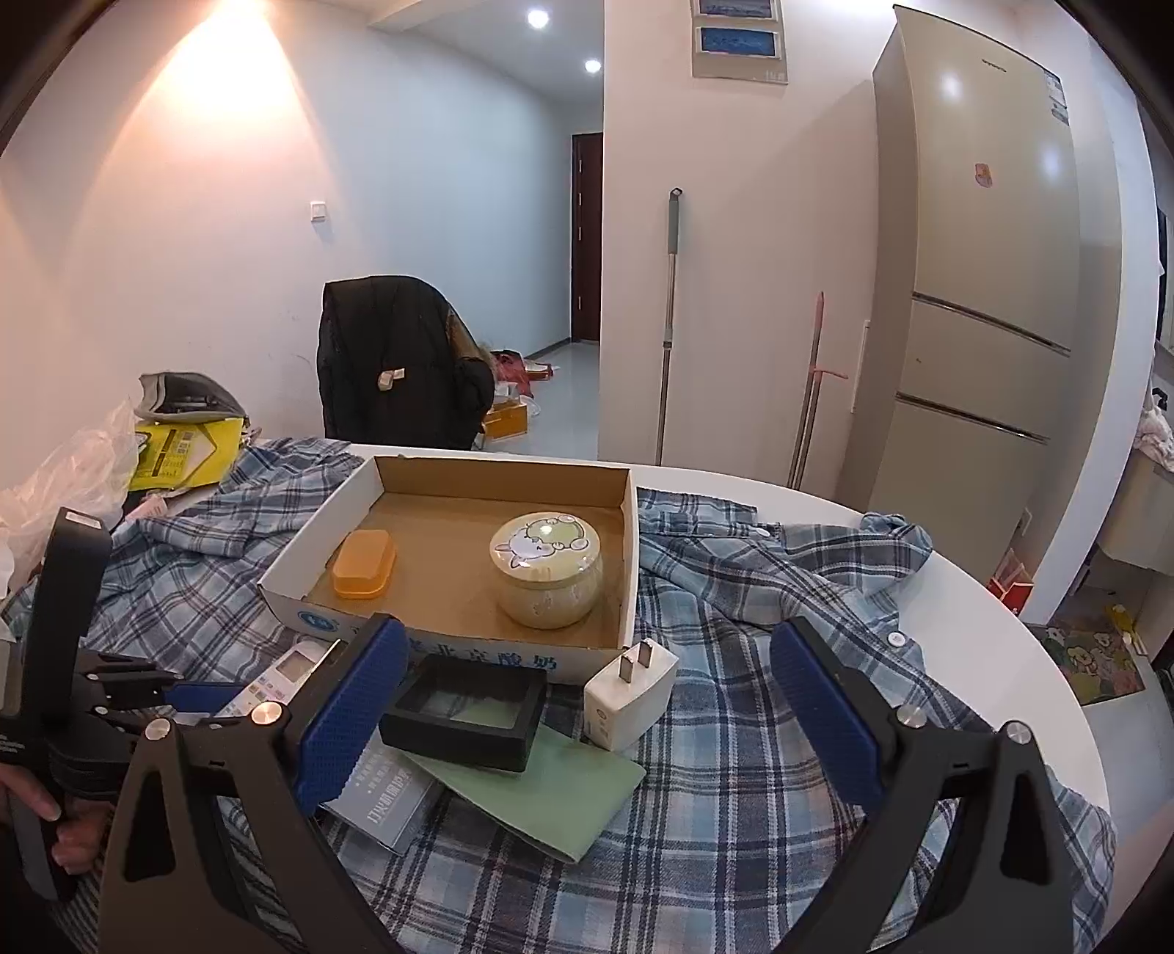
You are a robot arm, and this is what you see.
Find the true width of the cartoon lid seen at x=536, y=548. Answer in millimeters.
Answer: 67mm
